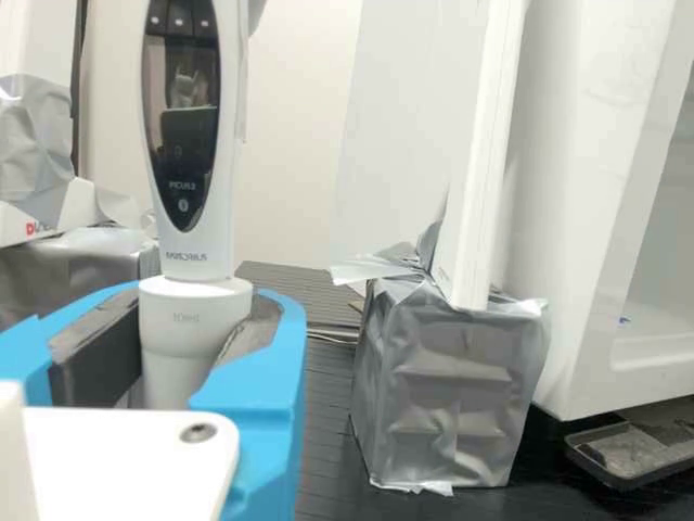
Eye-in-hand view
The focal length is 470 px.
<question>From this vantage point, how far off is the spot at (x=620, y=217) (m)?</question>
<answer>0.273 m</answer>
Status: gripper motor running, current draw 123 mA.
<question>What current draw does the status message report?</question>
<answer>The status message reports a current draw of 123 mA.</answer>
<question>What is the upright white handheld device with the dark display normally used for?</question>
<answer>Measuring and transferring liquids</answer>
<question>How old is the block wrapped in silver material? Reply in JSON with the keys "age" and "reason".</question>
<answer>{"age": null, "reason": "The photo can't show how old it is."}</answer>
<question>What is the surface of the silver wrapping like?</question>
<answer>It is shiny and wrinkled, with creases and folds.</answer>
